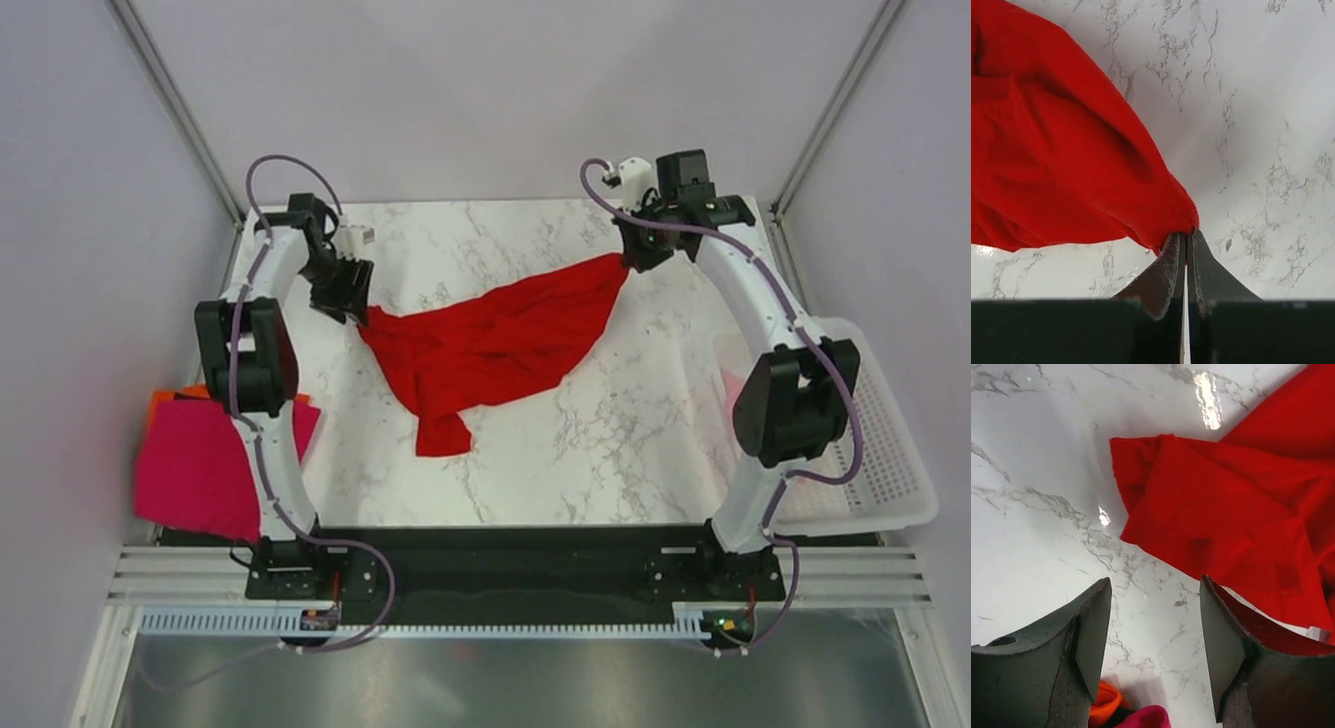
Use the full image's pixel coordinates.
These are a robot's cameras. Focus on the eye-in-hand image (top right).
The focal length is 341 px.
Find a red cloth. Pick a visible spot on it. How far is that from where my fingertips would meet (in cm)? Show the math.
Where the fingertips would meet: pixel (1187, 238), depth ~ 14.9 cm
Red cloth: pixel (1029, 148), depth ~ 27.3 cm
Ahead = object depth - fingertip depth = 27.3 - 14.9 = 12.4 cm
Right of the fingertips ~ -12.9 cm
Down from the fingertips ~ -5.5 cm
Distance = sqrt(ahead**2 + right**2 + down**2) = sqrt(12.4**2 + (-12.9)**2 + (-5.5)**2) = 18.7 cm
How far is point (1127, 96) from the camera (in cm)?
31.6
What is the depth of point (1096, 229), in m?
0.31
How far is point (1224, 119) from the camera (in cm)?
32.3
